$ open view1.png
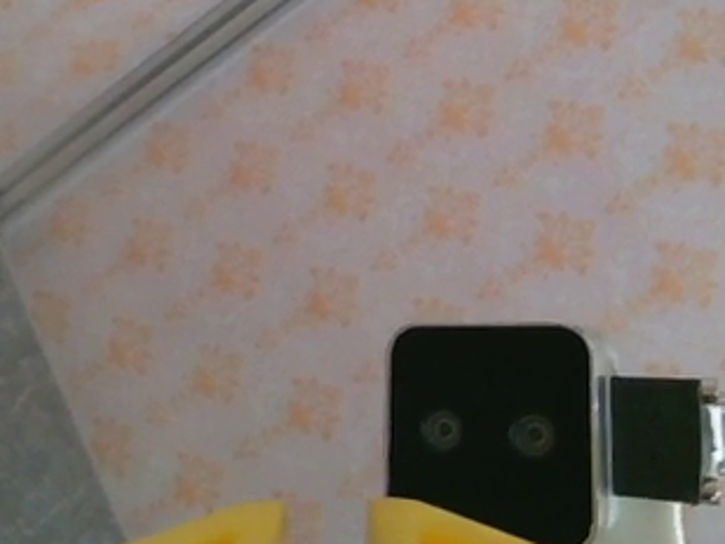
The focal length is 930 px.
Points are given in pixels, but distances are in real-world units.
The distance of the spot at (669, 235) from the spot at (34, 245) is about 59 cm.
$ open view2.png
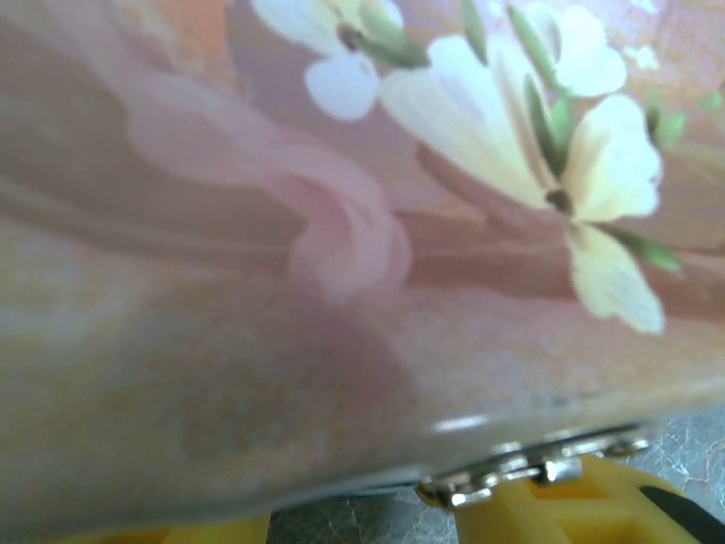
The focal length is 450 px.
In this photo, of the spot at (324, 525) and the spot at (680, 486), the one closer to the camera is the spot at (324, 525).
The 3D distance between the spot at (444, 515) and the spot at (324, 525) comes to 3 cm.
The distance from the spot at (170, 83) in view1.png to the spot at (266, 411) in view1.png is 31 cm.
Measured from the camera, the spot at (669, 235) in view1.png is 72 cm away.
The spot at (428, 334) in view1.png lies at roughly 19 cm from the camera.
